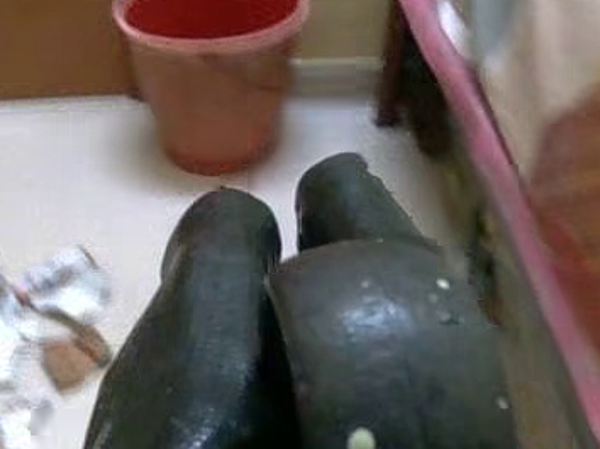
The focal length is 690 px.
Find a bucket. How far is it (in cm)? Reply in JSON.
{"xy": [211, 58], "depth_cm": 102.0}
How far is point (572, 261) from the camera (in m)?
0.59
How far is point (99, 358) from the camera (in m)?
0.94
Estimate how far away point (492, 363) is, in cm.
7.1
